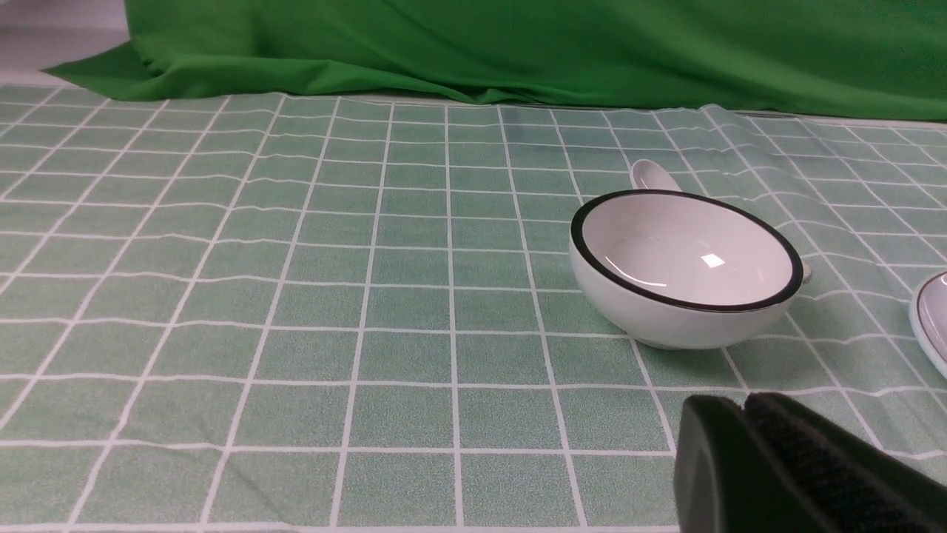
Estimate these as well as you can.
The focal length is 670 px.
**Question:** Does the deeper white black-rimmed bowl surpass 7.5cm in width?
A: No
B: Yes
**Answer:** B

